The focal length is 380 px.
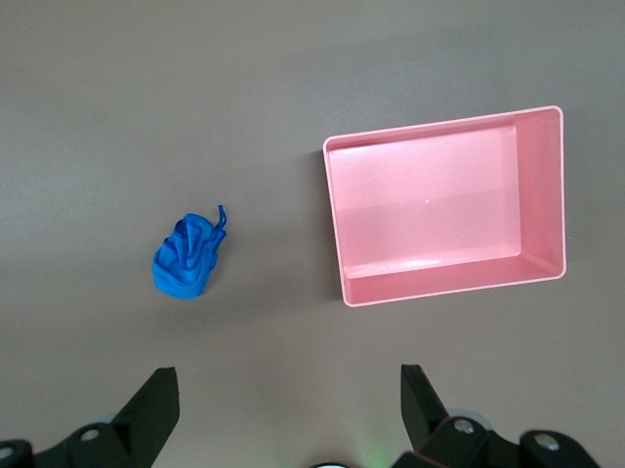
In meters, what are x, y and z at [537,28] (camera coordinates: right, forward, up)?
(0.334, 0.561, 0.311)

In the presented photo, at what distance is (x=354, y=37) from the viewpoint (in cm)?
56.3

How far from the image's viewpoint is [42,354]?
0.659m

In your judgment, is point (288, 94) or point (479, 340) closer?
point (288, 94)

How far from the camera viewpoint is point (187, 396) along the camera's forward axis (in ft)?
2.214

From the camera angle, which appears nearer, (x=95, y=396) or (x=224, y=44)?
(x=224, y=44)

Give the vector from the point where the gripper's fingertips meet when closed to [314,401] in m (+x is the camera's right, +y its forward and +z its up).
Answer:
(0.011, 0.513, -0.239)

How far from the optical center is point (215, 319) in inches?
25.55

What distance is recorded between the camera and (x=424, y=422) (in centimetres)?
11.6

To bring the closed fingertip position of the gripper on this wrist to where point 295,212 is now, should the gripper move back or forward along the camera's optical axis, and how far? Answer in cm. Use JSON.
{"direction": "forward", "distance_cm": 44.9}

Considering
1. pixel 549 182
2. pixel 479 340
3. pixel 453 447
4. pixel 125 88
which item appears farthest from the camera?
pixel 479 340

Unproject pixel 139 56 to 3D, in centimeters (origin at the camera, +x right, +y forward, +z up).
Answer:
(-26.6, 56.7, 27.2)

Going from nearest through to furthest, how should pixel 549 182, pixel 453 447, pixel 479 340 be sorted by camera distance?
pixel 453 447, pixel 549 182, pixel 479 340

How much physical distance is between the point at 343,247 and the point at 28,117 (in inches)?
21.04

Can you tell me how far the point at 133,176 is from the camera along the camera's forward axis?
0.602 meters

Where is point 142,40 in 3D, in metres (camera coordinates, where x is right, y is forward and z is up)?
(-0.260, 0.563, 0.294)

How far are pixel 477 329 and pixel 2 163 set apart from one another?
2.718 ft

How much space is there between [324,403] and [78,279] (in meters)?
0.478

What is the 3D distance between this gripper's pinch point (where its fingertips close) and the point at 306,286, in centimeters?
47.4

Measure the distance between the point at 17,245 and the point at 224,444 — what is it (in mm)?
499

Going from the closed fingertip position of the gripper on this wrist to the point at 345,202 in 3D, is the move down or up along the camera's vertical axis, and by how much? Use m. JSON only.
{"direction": "up", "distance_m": 0.113}

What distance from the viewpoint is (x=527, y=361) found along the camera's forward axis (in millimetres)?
664

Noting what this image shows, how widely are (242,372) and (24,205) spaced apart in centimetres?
45.6

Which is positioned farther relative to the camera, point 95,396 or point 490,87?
point 95,396

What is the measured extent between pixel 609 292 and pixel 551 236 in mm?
207

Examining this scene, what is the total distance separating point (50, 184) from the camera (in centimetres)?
60.3

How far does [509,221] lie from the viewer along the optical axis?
24.21 inches
